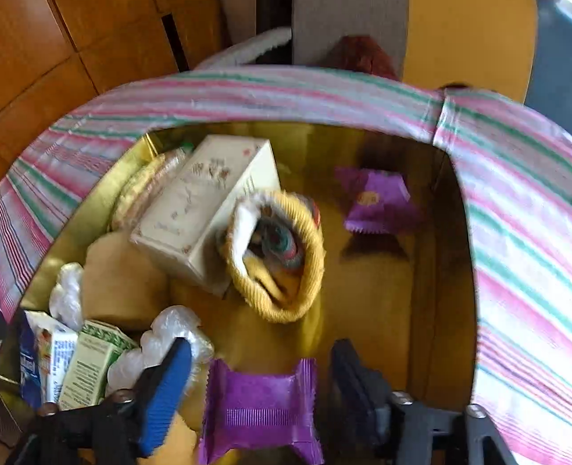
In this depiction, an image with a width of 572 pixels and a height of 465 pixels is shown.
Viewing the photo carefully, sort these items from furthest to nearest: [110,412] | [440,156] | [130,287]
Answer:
1. [440,156]
2. [130,287]
3. [110,412]

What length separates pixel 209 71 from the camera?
45.0 centimetres

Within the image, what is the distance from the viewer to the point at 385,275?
17.4 centimetres

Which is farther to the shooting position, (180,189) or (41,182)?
(41,182)

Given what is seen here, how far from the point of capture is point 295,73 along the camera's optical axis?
381 mm

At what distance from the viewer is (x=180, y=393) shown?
0.282 ft

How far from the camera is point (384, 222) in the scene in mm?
169

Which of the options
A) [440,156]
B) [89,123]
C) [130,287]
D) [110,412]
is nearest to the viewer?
[110,412]

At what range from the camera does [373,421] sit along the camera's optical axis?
61 mm

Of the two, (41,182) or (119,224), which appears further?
(41,182)

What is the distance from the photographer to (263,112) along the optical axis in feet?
1.061

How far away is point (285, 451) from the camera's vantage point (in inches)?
4.48

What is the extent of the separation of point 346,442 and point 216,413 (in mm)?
74

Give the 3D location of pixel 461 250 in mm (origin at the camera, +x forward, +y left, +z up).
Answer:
(130, -97, -6)

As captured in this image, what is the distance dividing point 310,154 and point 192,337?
0.168m

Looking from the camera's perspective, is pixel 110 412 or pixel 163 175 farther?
pixel 163 175

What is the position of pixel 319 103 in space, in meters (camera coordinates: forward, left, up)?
(0.324, -0.045, 0.166)

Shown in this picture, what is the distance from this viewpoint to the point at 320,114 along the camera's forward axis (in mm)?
307

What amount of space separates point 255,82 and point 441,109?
272 millimetres

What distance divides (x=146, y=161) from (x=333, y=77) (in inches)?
11.38

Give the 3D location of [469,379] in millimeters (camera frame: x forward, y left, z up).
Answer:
(83, -78, -57)

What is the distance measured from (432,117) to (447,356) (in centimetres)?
29.5

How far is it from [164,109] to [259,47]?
45.9 cm
